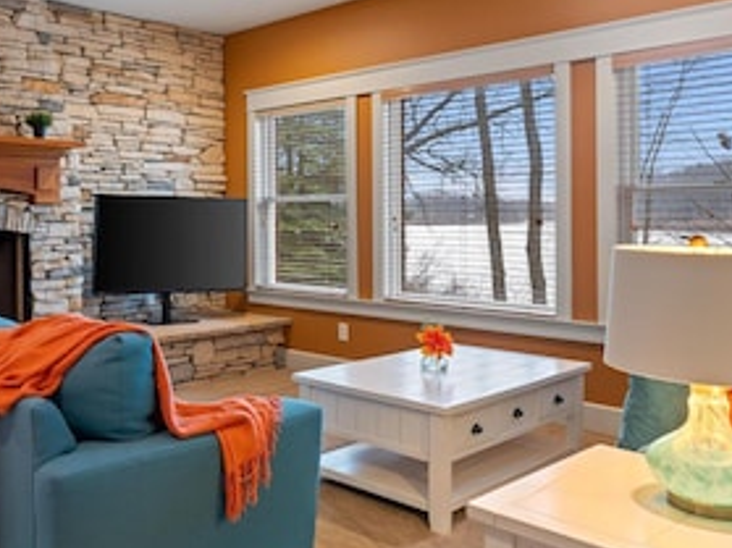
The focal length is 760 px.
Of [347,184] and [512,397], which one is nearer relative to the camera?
[512,397]

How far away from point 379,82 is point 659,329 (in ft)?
12.7

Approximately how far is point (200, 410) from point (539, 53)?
3.17 meters

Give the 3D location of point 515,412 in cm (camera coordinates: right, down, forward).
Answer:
(59, 58, 351)

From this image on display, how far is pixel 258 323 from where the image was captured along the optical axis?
567cm

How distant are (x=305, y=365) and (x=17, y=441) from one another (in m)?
4.05

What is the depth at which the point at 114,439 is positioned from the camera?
1959mm

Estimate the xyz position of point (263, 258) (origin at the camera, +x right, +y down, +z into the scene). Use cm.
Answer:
(-85, -13, 608)

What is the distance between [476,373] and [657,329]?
2.12m

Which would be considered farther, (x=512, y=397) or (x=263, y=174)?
(x=263, y=174)

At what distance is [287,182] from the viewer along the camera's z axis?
5934 mm

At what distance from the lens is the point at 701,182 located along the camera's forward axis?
4206 millimetres

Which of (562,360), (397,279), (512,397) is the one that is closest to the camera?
(512,397)

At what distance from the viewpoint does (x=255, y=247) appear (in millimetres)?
6078

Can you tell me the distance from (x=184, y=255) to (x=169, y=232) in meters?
0.21

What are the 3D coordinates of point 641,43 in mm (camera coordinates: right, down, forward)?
(1363, -1203, 4213)

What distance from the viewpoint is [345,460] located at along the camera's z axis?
11.8ft

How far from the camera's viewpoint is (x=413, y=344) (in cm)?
522

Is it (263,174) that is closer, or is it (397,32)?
(397,32)

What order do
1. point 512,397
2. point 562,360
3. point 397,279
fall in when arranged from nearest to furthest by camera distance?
1. point 512,397
2. point 562,360
3. point 397,279

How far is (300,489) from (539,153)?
2874 mm

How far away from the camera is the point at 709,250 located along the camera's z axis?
5.19 ft

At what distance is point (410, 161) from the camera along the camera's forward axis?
5.23m
